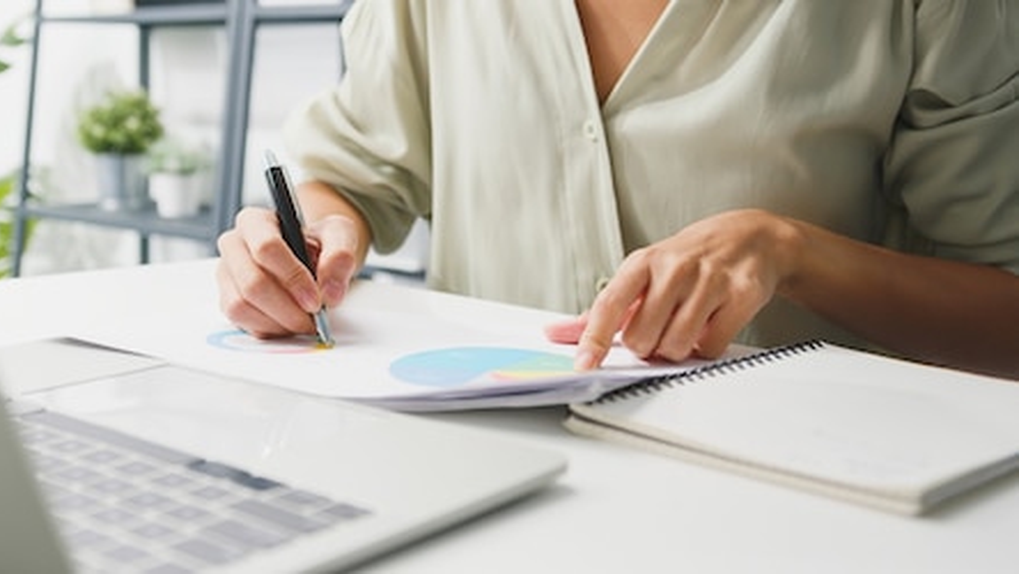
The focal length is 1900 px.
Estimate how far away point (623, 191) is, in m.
1.472
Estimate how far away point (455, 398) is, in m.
1.019
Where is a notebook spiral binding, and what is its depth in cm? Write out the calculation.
Position in the image: (708, 370)
Edges: (595, 400), (825, 343)
Size in pixels = √((825 - 595)² + (400 - 343)²) = 237 px
Real size ≈ 13.3 cm
Depth = focal length × real size / size in pixels = 1900 × 13.3 / 237 = 106.6 cm
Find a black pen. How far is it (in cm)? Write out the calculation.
Position in the image: (294, 233)
Edges: (267, 150), (329, 345)
Size in pixels = √((329 - 267)² + (345 - 150)²) = 205 px
Real size ≈ 13.5 cm
Depth = focal length × real size / size in pixels = 1900 × 13.5 / 205 = 125.1 cm
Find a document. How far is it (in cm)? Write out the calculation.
Position in the image: (384, 352)
Edges: (76, 329), (696, 366)
Size in pixels = √((696 - 76)² + (366 - 329)²) = 621 px
Real size ≈ 37.4 cm
Depth = focal length × real size / size in pixels = 1900 × 37.4 / 621 = 114.4 cm
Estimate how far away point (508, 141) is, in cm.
153.8
